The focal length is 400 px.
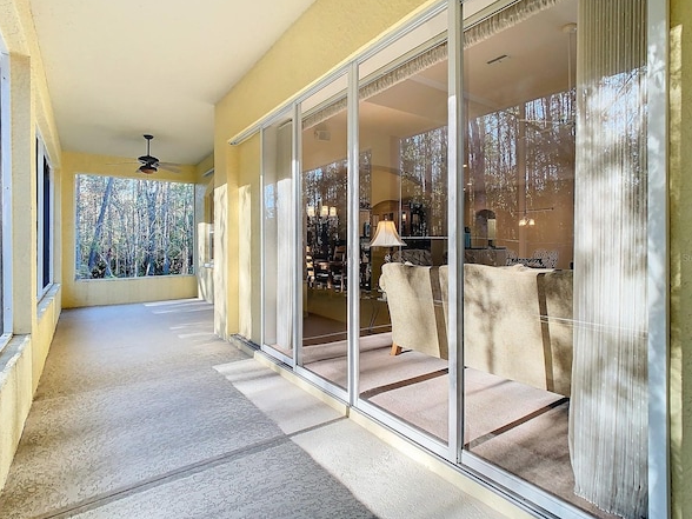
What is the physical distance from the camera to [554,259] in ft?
6.82

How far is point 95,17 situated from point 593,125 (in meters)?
3.86

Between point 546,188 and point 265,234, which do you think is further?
point 265,234

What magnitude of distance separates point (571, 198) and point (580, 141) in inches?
9.6

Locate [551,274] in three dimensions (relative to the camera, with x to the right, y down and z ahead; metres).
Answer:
(1.11, 0.08, 2.12)

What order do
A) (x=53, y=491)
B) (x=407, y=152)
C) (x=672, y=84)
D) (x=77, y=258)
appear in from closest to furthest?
(x=672, y=84)
(x=53, y=491)
(x=407, y=152)
(x=77, y=258)

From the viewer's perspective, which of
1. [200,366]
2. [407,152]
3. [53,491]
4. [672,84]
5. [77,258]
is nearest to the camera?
[672,84]

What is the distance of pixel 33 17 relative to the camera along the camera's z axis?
3.31 metres

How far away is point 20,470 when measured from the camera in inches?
86.7

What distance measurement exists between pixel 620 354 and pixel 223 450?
215 cm

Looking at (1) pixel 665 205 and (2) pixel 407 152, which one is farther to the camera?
(2) pixel 407 152

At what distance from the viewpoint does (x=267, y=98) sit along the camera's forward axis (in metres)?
3.94

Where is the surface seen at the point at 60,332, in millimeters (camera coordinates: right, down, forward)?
(-4106, 1050, 5763)

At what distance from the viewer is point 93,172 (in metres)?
8.31

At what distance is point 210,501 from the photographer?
191cm

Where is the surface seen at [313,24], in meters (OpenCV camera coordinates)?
(-0.25, -1.86, 3.12)

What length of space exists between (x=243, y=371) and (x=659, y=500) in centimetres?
340

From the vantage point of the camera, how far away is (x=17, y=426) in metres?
2.44

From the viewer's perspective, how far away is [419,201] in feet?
8.98

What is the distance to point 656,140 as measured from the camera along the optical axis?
1.35m

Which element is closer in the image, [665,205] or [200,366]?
[665,205]

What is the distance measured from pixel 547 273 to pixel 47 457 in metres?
3.05

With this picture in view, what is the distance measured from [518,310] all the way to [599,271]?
909 mm
